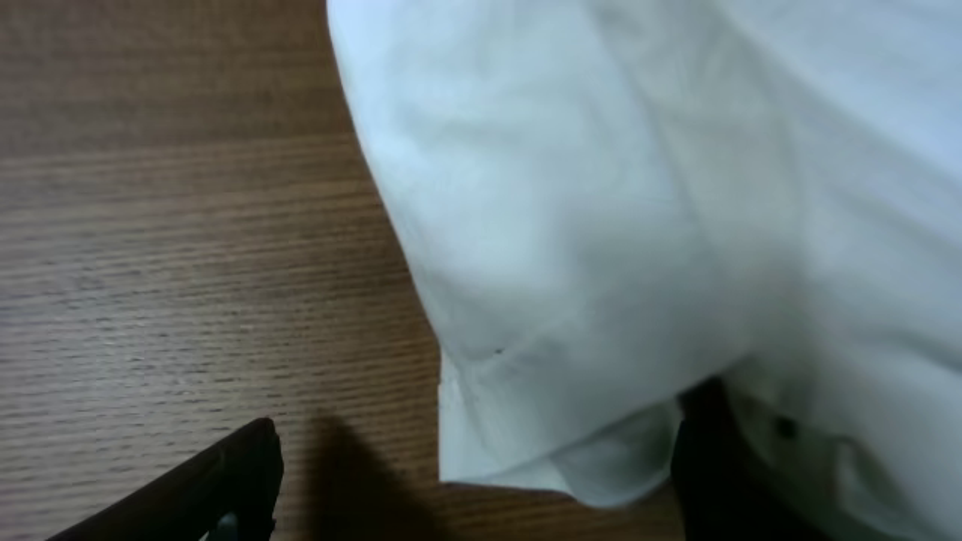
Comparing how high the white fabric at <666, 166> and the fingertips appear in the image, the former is higher.
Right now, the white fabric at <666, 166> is 9.4 cm from the gripper tips.
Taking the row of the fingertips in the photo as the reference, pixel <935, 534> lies below it.
